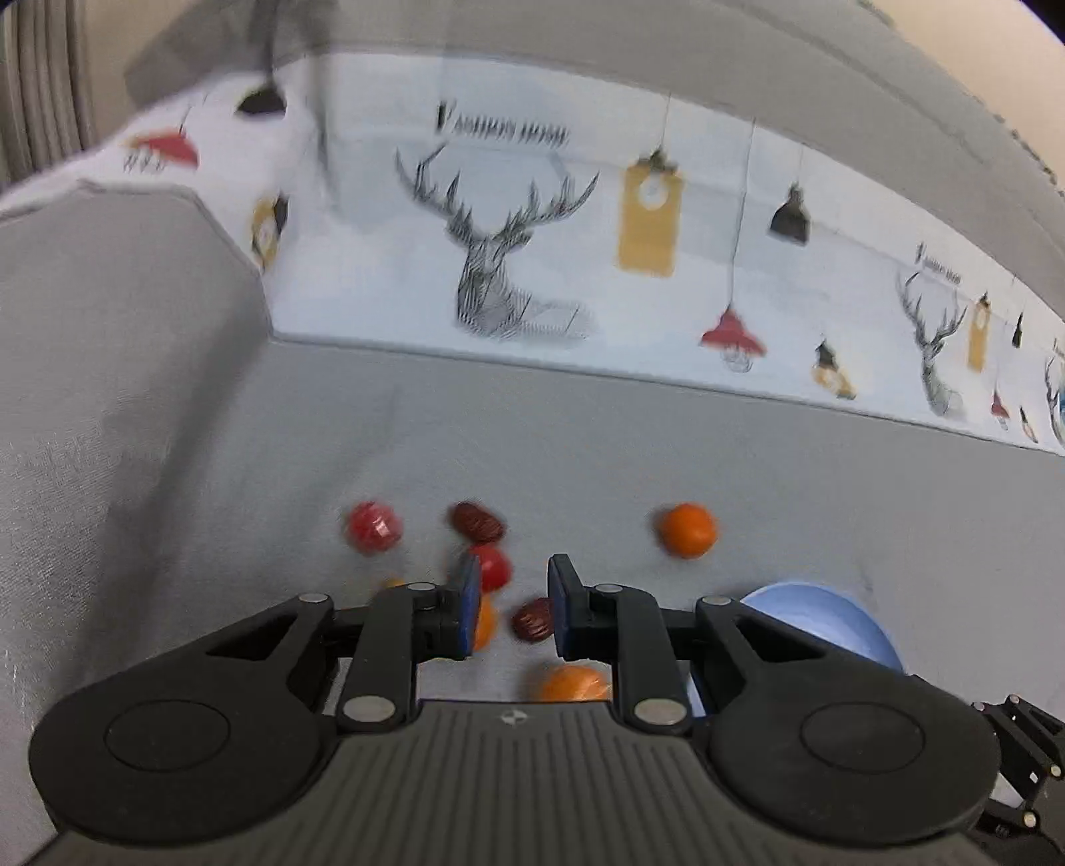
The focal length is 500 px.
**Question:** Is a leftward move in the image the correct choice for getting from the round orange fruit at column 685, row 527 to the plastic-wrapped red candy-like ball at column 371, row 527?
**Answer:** Yes.

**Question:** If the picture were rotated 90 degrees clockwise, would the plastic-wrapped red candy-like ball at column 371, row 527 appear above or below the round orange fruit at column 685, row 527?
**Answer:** Above.

